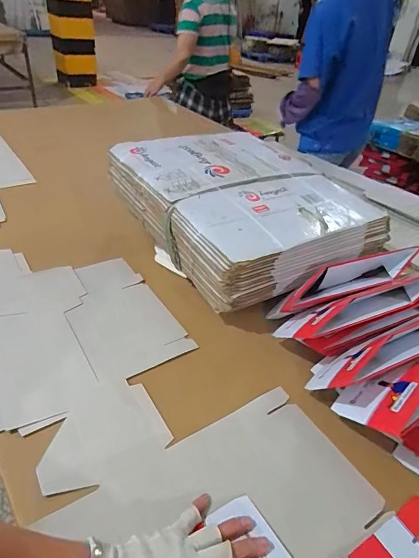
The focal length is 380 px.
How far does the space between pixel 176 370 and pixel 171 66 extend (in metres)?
1.987

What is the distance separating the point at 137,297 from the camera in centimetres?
74.3

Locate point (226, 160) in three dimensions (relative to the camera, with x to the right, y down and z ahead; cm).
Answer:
(4.2, -28.6, 91.4)

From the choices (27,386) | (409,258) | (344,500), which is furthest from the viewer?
(409,258)

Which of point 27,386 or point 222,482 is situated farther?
point 27,386

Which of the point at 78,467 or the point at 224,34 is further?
the point at 224,34

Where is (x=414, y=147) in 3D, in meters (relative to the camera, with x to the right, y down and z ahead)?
(1.157, -0.743, 2.146)

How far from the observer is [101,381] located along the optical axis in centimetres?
57.8

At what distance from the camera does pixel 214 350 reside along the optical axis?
64.7cm

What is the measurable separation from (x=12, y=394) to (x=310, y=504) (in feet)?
1.410

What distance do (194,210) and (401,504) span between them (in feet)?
1.787

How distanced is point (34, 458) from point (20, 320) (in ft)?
0.896

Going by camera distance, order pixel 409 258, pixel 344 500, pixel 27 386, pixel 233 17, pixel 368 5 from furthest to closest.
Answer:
pixel 233 17, pixel 368 5, pixel 409 258, pixel 27 386, pixel 344 500

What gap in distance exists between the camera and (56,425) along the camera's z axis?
51.6cm

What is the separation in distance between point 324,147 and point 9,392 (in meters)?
1.425

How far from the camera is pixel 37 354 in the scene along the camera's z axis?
0.613 m

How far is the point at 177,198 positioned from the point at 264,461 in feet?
1.588

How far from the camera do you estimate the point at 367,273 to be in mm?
781

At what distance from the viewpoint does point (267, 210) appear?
748 mm

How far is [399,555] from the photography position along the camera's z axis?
424mm

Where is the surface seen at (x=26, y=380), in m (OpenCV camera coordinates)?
(-0.275, 0.152, 0.571)

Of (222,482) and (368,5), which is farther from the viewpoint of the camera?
(368,5)

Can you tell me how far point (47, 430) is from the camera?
0.510m
